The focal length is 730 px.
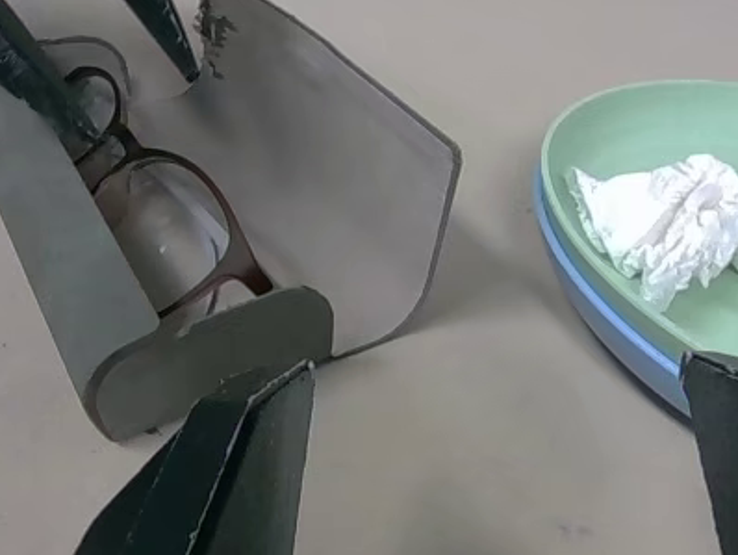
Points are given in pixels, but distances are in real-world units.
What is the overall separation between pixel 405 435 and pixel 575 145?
118 mm

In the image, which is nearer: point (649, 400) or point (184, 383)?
point (184, 383)

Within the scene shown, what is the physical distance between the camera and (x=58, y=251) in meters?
0.17

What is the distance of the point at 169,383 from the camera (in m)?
0.16

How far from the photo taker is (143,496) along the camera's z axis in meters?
0.07

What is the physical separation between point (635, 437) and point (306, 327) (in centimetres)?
8.5

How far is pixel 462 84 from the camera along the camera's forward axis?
0.32 metres

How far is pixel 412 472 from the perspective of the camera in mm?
162

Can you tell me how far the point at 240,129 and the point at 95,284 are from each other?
11.7 centimetres

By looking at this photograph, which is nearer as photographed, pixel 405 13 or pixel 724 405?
pixel 724 405

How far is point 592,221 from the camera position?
202 millimetres

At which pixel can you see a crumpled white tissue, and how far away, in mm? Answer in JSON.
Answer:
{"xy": [718, 231], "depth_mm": 186}

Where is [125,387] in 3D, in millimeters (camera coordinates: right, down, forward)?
(-50, 23, 152)

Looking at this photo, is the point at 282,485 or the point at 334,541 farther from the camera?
the point at 334,541

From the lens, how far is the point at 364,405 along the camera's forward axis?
17.5cm

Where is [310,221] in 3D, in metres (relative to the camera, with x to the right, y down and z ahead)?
(-0.018, -0.017, 0.227)

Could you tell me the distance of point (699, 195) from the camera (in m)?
0.19

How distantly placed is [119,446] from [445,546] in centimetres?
7.4
